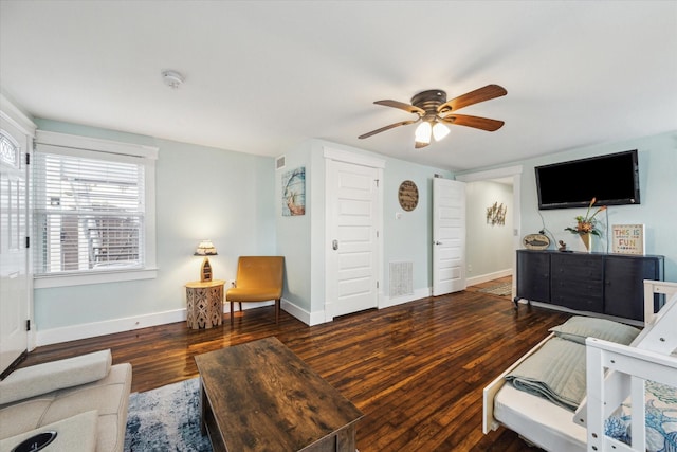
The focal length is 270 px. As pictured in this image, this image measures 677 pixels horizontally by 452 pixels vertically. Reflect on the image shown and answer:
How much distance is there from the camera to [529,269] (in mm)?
4008

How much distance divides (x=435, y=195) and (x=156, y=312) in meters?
4.49

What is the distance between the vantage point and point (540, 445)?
130 centimetres

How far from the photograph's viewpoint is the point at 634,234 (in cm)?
334

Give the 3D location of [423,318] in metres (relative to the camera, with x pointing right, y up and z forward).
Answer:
(1.15, -1.25, 3.65)

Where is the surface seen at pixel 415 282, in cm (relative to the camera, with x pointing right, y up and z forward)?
(131, -96, 460)

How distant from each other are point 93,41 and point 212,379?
6.90 feet

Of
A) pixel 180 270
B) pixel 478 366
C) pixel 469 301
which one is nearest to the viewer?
pixel 478 366

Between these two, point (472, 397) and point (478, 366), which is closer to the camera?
point (472, 397)

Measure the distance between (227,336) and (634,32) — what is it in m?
4.04

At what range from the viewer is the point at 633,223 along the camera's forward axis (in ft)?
11.2

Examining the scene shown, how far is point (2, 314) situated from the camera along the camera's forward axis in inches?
87.0

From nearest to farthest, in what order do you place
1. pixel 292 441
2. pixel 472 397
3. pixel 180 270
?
pixel 292 441 < pixel 472 397 < pixel 180 270

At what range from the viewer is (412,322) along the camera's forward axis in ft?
11.4

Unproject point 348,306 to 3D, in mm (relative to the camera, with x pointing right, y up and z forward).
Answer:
(139, -1114, 3732)

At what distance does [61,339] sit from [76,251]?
93 cm

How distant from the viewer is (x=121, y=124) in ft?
9.58

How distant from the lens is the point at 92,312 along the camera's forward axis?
302cm

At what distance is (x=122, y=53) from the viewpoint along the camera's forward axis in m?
1.73

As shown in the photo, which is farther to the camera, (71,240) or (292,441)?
(71,240)

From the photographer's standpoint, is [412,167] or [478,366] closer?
[478,366]

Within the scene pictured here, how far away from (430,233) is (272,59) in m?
3.90

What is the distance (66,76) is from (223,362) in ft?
7.80
